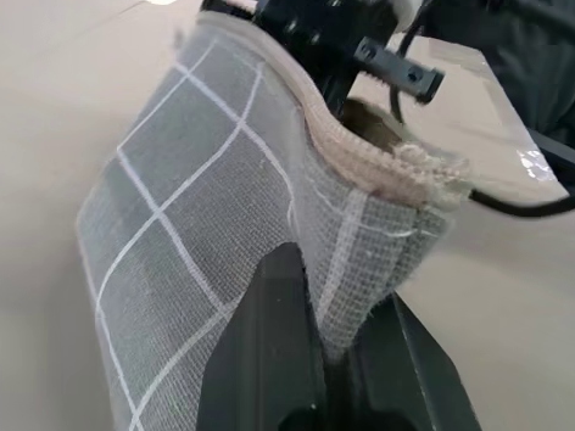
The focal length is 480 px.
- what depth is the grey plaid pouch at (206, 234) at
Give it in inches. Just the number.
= 5
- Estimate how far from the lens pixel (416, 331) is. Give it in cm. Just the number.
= 6
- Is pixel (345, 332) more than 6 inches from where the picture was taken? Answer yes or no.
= No
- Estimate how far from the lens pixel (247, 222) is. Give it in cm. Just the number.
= 12
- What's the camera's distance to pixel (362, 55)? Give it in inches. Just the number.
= 7
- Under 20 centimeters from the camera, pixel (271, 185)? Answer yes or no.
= Yes
